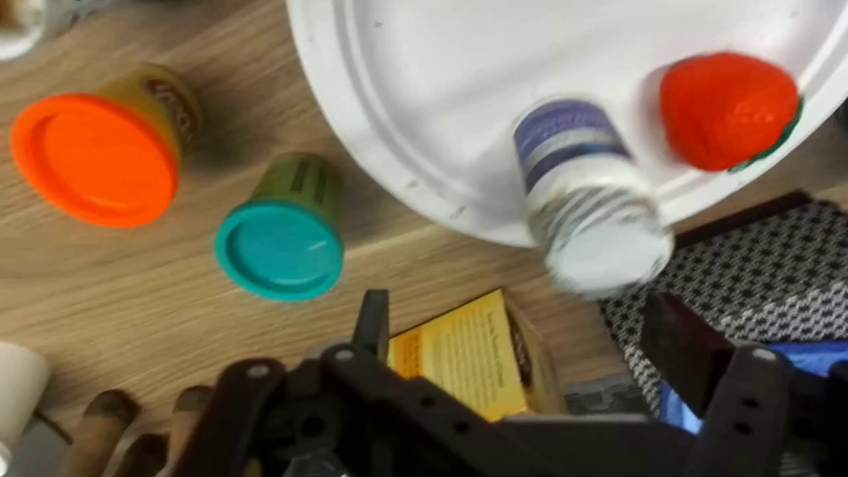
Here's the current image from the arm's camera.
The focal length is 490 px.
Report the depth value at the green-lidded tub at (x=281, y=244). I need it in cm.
~19.5 cm.
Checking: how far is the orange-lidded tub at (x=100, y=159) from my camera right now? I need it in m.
~0.172 m.
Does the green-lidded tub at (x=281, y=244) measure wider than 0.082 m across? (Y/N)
N.
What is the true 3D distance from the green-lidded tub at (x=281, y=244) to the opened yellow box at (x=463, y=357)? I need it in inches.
~4.7 in.
